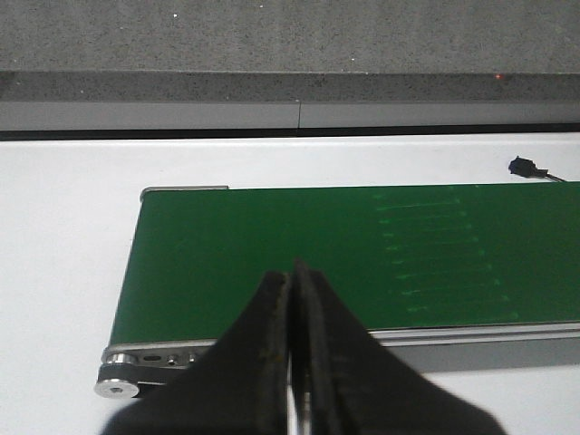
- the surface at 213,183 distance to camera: 51.7 cm
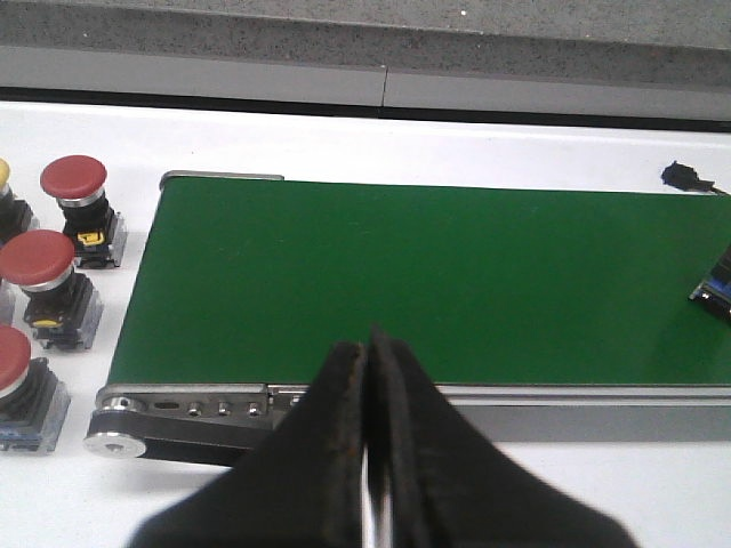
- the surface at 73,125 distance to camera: 49.7 cm
